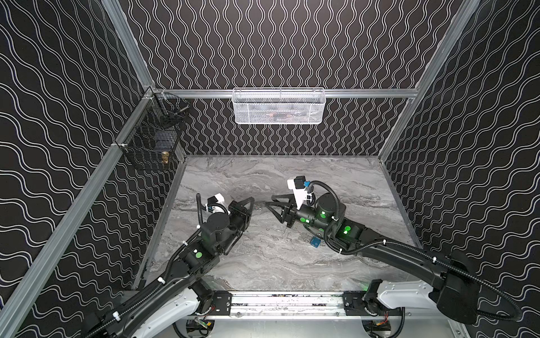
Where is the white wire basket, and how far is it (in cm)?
(277, 106), 61.5 cm
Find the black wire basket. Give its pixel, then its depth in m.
(150, 142), 0.943 m
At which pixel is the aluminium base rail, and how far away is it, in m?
(227, 305), 0.754 m
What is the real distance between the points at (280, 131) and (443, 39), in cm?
74.3
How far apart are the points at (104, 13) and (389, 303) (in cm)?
128.2
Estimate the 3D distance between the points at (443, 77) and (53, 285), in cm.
142.0
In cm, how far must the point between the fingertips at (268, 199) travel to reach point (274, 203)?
4.6
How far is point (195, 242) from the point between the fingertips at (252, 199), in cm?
23.1
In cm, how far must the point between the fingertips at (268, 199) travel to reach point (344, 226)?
23.8
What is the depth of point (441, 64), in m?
0.83
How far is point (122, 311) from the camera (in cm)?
43.2
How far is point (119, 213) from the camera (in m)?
0.75
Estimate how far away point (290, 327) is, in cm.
71.6
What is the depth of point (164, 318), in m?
0.54
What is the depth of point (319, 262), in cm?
85.5
